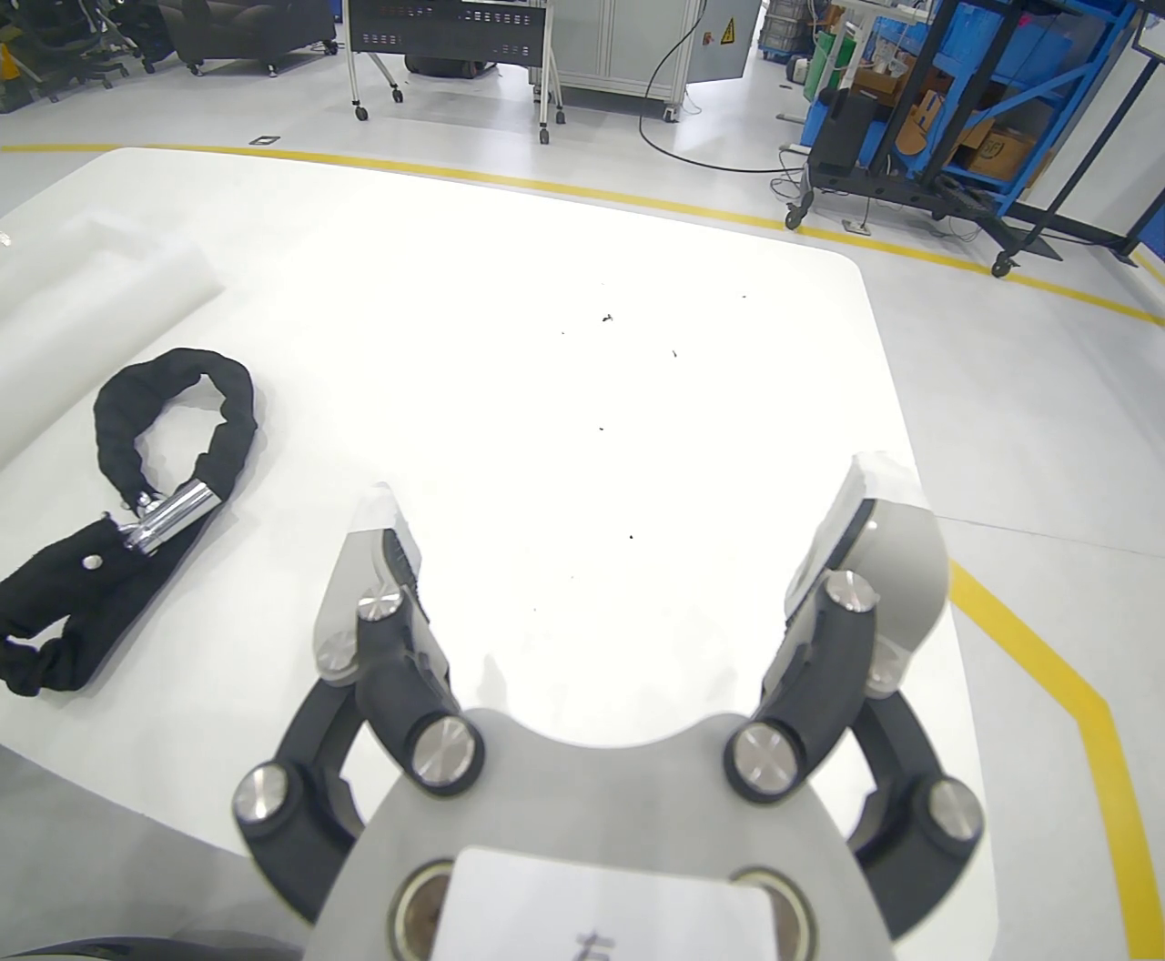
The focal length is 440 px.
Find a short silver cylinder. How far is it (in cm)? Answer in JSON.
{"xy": [192, 501], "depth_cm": 23.4}
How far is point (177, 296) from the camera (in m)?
0.340
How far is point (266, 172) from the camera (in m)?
0.507
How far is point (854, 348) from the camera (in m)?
0.395
